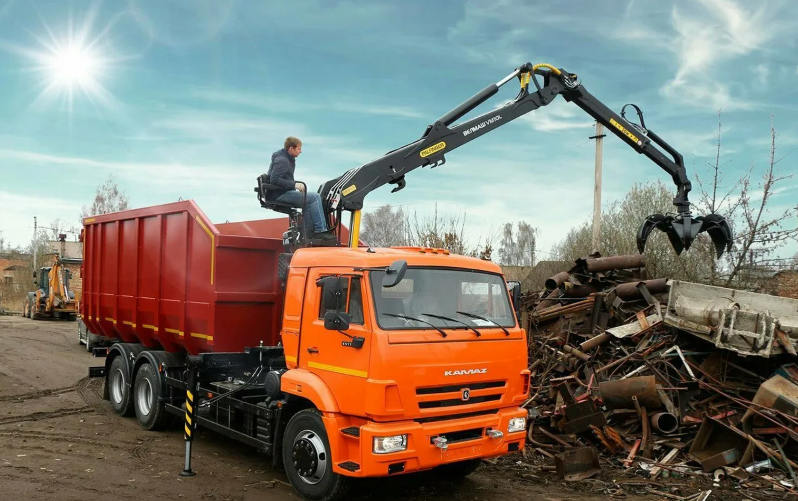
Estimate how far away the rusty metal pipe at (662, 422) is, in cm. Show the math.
Endpoints: (650, 422), (678, 422)
True size ≈ 36.9 cm
Size in the image = 678 − 650 = 28 px
Focal length ≈ 640 px
Depth = focal length × true size ÷ size in the image = 640 × 36.9 ÷ 28 = 843.4 cm
